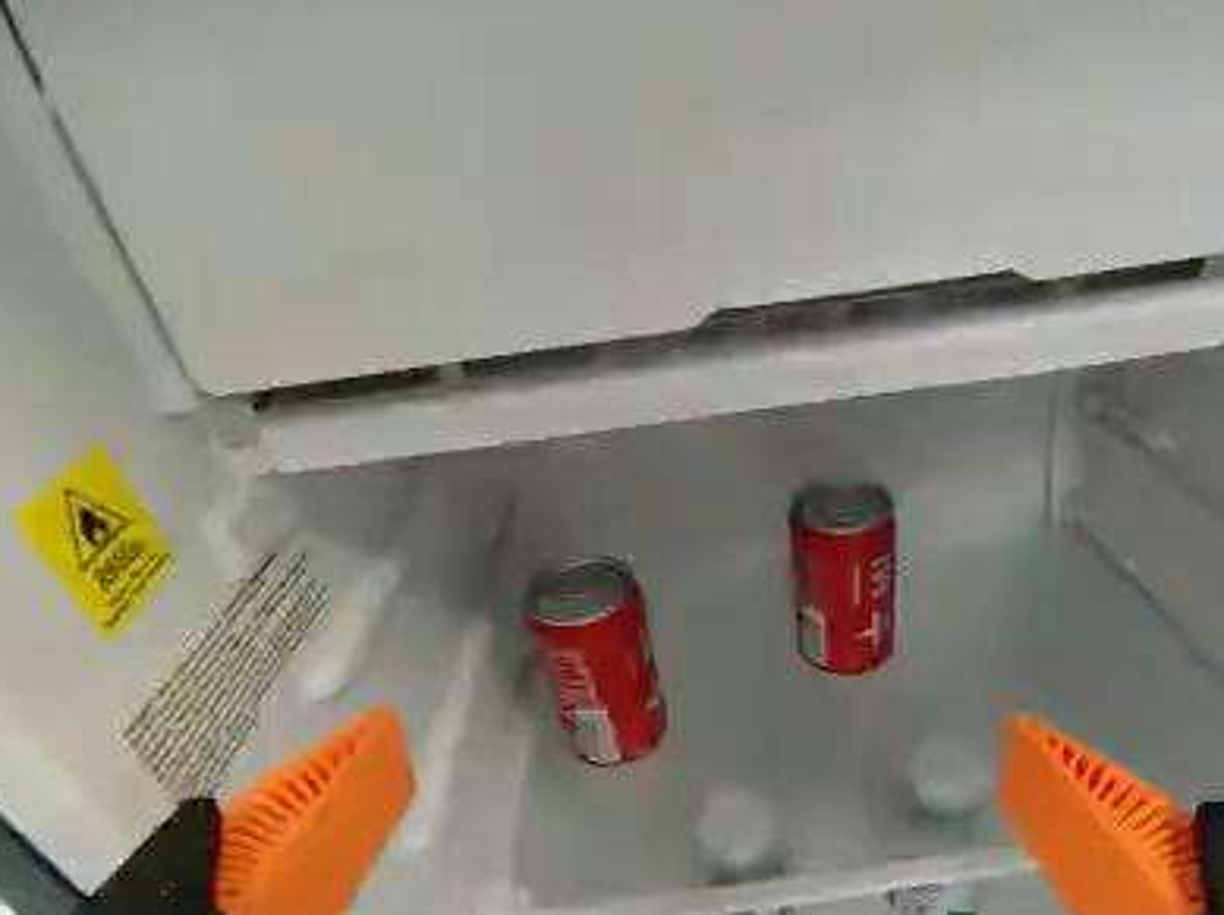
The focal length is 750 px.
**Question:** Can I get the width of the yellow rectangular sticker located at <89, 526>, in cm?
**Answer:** About 3.1 cm.

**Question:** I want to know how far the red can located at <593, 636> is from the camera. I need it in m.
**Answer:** Somewhere near 0.350 m.

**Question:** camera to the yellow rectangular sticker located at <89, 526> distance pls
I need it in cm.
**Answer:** Its depth is about 16.0 cm.

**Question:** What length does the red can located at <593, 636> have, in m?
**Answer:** About 0.105 m.

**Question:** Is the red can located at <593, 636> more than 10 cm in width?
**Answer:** No.

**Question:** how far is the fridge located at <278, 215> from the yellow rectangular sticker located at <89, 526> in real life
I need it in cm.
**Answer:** About 7.9 cm apart.

